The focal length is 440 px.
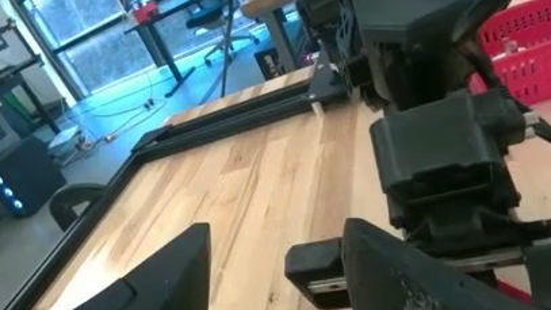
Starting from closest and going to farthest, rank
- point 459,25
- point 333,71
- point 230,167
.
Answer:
point 459,25 → point 230,167 → point 333,71

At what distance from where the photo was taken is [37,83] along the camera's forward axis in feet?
14.61

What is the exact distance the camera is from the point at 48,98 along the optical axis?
452.4 cm

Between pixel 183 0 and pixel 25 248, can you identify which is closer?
pixel 25 248

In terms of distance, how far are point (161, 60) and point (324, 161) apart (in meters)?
4.60

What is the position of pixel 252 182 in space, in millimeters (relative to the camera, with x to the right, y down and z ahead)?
(-27, 31, 502)

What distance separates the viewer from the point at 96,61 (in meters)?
4.77

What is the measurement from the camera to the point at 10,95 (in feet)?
13.08

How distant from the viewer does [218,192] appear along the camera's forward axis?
51.7 centimetres

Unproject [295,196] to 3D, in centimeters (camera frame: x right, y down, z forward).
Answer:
(1.9, 4.2, 44.0)

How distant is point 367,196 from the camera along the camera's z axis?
15.45 inches

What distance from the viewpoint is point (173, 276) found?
0.07 meters

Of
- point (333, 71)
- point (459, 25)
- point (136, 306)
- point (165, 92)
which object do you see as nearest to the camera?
point (136, 306)

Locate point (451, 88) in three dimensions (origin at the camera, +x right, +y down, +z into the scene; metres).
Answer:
(0.092, -0.035, 0.237)

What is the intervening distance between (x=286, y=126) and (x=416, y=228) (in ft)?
1.27

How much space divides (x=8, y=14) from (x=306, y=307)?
17.671 feet

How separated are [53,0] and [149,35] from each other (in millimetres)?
1086

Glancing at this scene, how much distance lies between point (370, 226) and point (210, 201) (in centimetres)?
41.6

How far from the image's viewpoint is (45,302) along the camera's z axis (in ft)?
1.51

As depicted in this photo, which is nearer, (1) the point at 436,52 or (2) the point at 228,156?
(1) the point at 436,52

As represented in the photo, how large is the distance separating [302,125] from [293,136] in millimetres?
23

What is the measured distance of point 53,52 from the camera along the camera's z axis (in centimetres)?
468.4

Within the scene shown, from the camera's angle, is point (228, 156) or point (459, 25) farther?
point (228, 156)
